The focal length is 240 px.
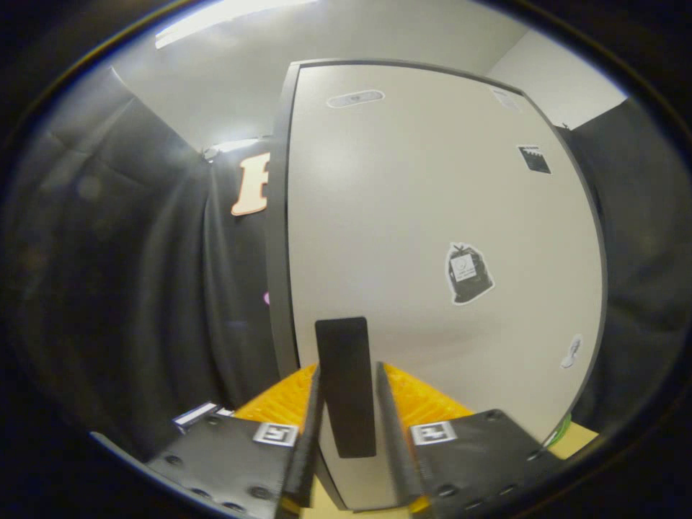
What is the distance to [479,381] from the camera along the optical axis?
0.14 m

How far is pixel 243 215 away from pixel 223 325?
1.402ft

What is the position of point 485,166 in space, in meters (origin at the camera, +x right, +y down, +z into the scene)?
(0.123, -0.097, 0.169)

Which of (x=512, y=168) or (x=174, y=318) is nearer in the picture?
(x=512, y=168)

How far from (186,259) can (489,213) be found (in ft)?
2.79

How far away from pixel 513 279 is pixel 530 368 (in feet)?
0.34

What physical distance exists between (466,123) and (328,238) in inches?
7.71

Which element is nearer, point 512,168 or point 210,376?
point 512,168

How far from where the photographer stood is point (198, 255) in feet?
2.40

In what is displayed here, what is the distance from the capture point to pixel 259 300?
2.231 feet

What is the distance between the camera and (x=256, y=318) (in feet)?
2.23

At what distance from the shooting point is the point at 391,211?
6.54 inches

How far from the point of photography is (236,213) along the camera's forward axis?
2.381 feet

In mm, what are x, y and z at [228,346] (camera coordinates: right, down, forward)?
(-412, 338, 693)

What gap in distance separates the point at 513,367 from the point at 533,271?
0.319ft

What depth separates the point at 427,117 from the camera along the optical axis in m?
0.18

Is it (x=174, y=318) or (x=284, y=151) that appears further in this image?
(x=174, y=318)

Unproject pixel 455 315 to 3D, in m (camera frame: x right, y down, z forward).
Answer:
(0.078, 0.046, 0.152)

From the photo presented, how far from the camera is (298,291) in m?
0.16

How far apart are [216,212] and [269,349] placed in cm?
57.1

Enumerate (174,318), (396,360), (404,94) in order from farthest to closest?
(174,318)
(404,94)
(396,360)

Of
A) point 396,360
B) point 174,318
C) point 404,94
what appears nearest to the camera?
point 396,360

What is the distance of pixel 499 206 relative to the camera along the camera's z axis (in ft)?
0.54
